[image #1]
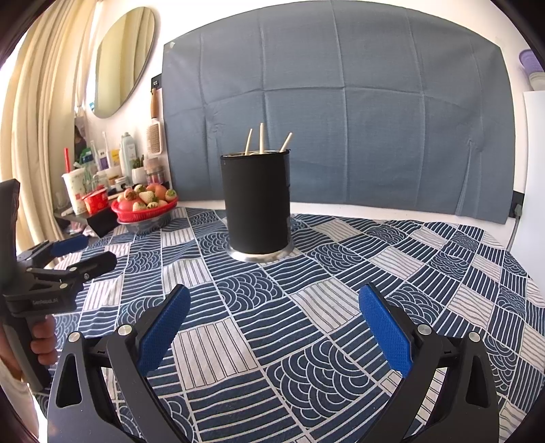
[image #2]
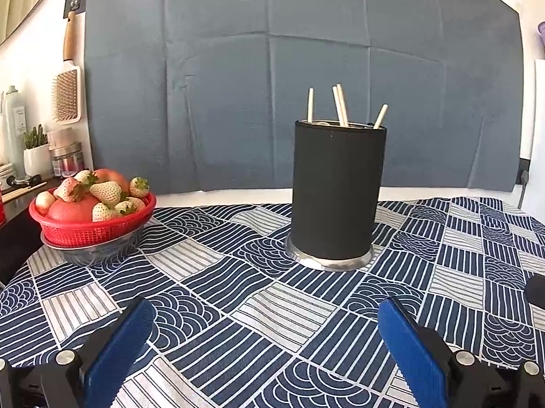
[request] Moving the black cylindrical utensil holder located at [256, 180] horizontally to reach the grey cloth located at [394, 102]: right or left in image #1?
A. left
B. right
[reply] B
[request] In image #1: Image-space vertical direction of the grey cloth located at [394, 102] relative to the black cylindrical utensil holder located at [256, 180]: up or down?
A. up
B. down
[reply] A
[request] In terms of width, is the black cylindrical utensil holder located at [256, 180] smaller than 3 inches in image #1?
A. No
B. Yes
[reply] A
